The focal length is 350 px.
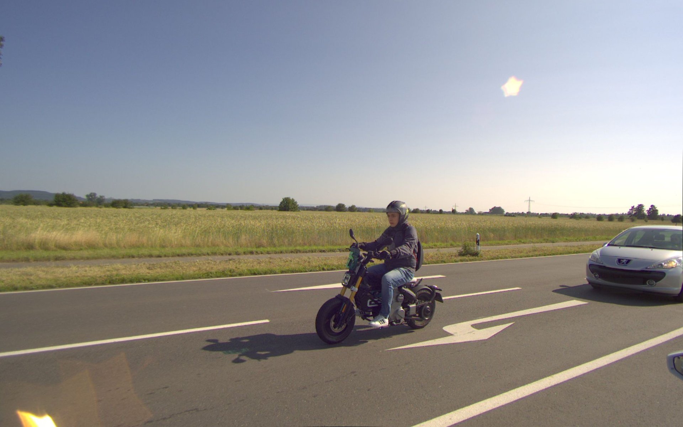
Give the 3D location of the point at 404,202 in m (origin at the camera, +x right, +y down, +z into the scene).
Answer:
(0.79, -0.17, 4.57)

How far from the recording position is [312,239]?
19.0 meters

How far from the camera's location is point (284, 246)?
16448mm

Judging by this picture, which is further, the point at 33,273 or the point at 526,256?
the point at 526,256

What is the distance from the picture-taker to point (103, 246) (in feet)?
47.1

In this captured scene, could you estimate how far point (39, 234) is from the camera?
1429 centimetres

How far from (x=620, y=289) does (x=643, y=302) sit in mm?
1005

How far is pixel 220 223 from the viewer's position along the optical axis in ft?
61.4

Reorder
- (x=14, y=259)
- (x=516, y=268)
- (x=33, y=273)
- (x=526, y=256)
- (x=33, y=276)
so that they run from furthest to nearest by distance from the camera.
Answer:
(x=526, y=256) > (x=14, y=259) > (x=516, y=268) > (x=33, y=273) > (x=33, y=276)

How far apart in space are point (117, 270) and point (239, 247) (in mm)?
7216

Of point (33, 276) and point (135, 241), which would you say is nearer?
point (33, 276)

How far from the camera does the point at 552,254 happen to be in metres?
15.2

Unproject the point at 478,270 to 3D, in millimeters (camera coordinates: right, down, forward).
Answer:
(3959, 1543, 10334)

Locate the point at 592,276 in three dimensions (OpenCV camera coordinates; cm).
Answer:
(551, 128, 778)

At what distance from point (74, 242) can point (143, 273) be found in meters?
9.01

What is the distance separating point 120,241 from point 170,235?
199 cm

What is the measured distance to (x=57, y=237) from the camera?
14.4 meters

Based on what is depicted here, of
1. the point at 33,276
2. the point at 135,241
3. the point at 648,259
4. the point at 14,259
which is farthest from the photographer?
the point at 135,241

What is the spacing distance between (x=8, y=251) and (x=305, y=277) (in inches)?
436

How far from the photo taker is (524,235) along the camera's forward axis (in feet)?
88.7

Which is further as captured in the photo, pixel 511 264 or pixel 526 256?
pixel 526 256

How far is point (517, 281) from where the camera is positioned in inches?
330

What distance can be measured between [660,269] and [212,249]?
1432cm
